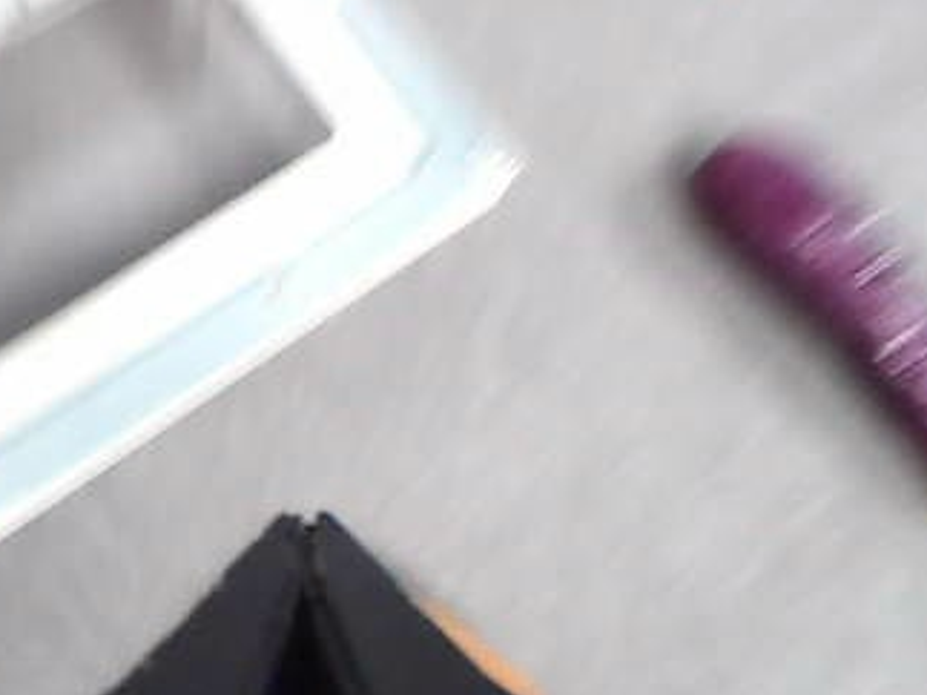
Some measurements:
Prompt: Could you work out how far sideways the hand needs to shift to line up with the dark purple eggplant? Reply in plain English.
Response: Something like 19.2 centimeters right.

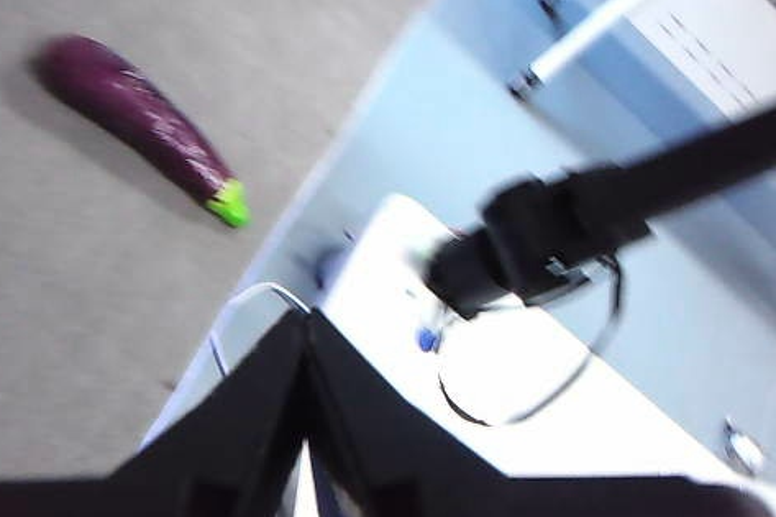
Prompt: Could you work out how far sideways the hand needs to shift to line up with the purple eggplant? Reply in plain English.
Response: Something like 10.9 centimeters left.

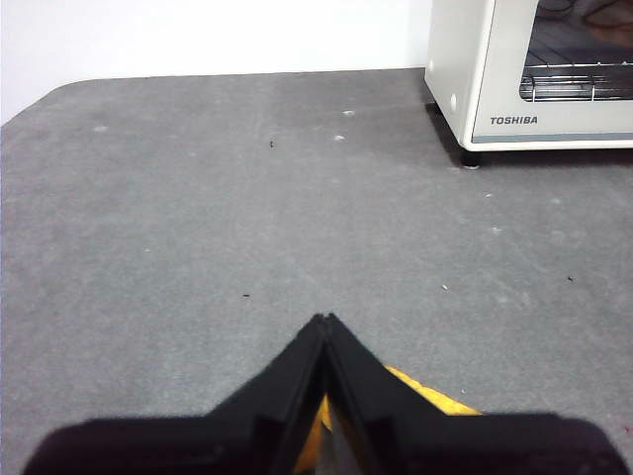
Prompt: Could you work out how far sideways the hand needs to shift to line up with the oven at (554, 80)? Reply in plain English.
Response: Something like 19.3 centimeters right.

